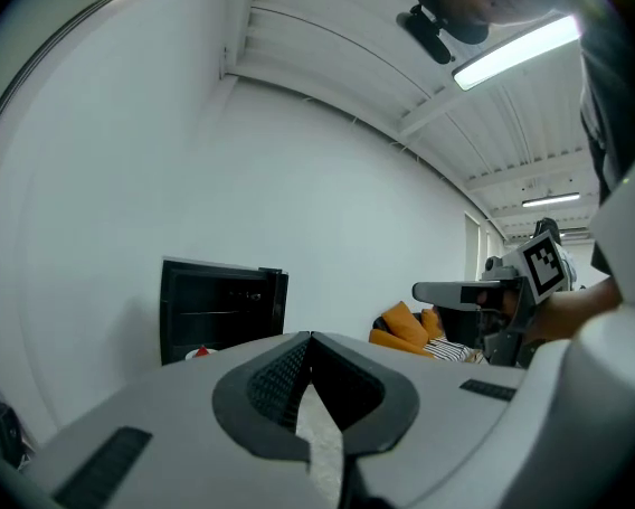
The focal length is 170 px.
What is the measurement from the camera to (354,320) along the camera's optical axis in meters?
1.447

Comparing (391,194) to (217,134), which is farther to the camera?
(391,194)

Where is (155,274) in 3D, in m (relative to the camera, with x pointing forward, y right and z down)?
(0.760, -0.954, 0.135)

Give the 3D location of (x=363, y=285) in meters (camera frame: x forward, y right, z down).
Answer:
(1.487, 0.417, 0.283)

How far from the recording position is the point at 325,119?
1.400 metres

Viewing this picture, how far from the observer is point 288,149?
126.7 centimetres

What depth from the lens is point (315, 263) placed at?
1.332m

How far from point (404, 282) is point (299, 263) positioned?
44.98 inches

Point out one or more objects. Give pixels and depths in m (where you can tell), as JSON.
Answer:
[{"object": "fridge", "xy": [223, 309], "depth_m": 0.587}, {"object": "plate", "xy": [191, 355]}]

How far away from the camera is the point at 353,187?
1.479m

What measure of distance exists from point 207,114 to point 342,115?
4.366 feet

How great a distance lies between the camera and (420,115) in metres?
1.241

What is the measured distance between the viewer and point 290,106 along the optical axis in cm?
127.3

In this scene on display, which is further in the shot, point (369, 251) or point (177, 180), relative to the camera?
point (369, 251)

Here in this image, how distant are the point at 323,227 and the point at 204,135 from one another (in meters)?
1.215

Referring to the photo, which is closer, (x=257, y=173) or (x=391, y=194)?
(x=257, y=173)

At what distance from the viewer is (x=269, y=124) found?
1.203 meters

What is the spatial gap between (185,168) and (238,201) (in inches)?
18.99
